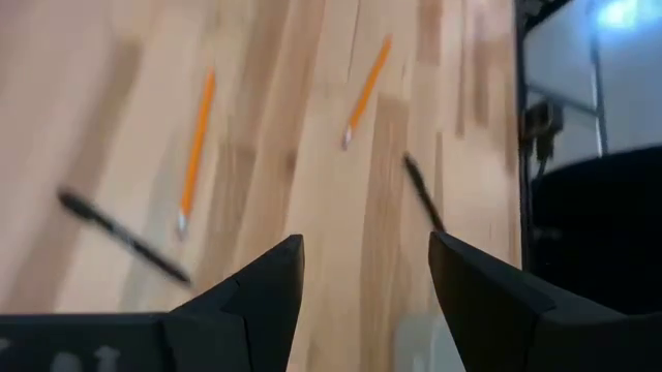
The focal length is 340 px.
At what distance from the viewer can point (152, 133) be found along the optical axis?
32.5cm

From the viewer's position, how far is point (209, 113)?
0.348m

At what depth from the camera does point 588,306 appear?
6.1 centimetres

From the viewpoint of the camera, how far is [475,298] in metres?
0.078

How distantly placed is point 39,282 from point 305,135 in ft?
0.888

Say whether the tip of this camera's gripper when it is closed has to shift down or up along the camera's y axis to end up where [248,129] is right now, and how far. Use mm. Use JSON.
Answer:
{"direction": "up", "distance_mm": 83}

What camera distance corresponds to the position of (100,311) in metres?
0.277

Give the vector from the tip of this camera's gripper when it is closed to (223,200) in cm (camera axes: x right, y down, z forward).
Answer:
(-12.0, -0.8, 22.3)

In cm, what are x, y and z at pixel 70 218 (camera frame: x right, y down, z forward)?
(-22.7, 2.5, 28.5)

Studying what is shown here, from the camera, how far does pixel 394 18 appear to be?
0.469 meters

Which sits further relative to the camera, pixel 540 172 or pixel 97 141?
pixel 540 172

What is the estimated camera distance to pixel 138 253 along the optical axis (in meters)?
0.296

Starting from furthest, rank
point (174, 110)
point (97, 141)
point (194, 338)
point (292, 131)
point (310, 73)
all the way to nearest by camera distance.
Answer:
point (310, 73) > point (292, 131) > point (174, 110) > point (97, 141) > point (194, 338)

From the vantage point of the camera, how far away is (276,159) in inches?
14.22

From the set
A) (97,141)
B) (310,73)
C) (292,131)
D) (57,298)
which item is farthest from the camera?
(310,73)

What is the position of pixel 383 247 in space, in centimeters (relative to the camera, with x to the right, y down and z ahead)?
(5.5, 6.5, 37.9)

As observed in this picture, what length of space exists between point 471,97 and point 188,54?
37.6 centimetres

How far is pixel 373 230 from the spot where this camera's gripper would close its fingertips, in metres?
0.274

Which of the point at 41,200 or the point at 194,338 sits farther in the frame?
the point at 41,200

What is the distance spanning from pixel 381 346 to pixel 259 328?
1.067 ft

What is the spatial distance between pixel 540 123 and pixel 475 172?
13.2cm

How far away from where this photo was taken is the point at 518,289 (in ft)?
0.218

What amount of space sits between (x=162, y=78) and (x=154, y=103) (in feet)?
0.100

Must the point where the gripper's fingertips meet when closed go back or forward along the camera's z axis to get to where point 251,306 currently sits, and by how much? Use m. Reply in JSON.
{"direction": "back", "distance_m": 0.048}

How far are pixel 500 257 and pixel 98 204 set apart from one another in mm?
452

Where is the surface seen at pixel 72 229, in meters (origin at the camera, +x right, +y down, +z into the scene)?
(-0.224, 0.035, 0.284)
